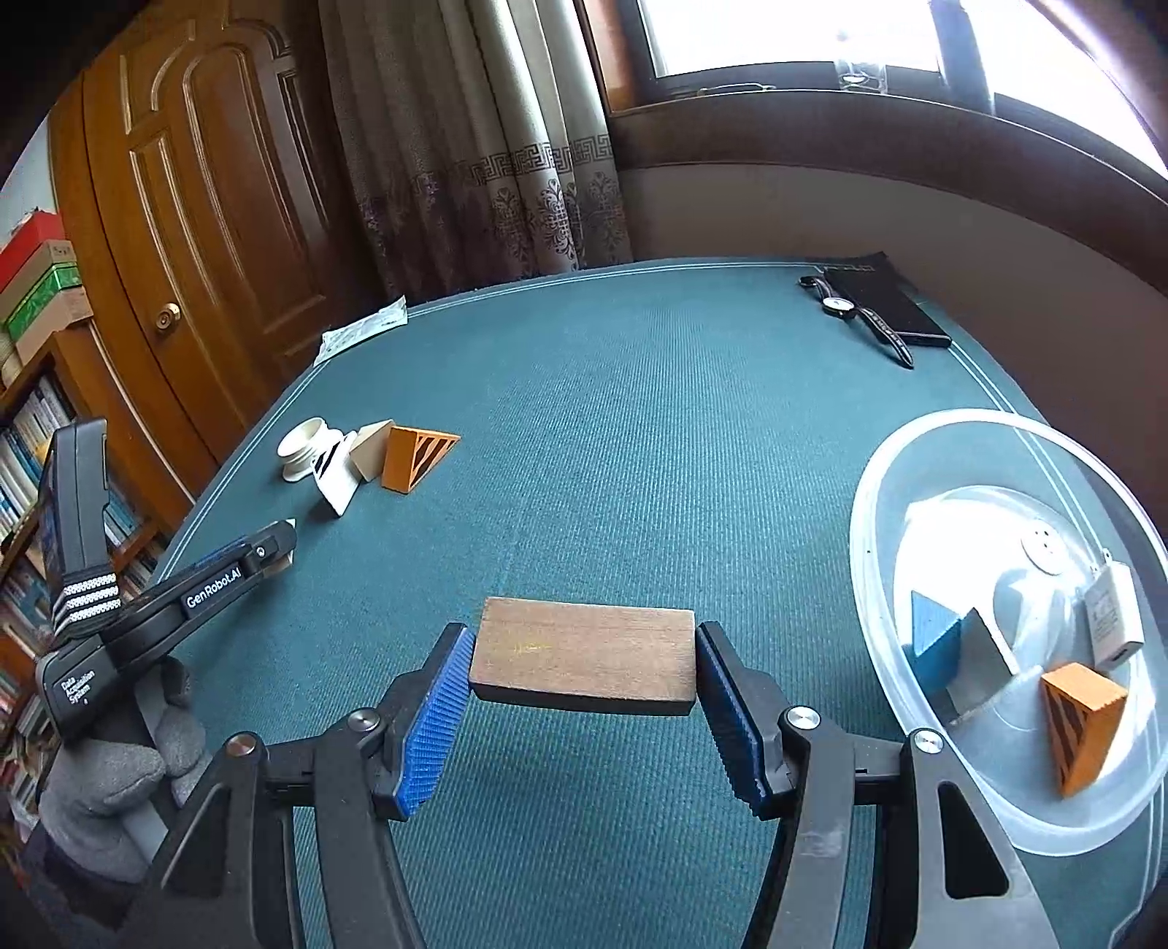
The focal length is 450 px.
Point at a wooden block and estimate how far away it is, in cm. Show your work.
Position in the image: (577, 657)
Opposite edges: (475, 650), (695, 664)
Apparent size = √((695 − 475)² + (664 − 650)²) = 220 px
Actual size ≈ 5.7 cm
Distance = focal length × actual size ÷ apparent size = 450 × 5.7 ÷ 220 = 11.7 cm
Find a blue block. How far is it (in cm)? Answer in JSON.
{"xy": [934, 654], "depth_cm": 10.8}
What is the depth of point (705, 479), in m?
0.229
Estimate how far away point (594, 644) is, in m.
0.113
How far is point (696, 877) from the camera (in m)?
0.109
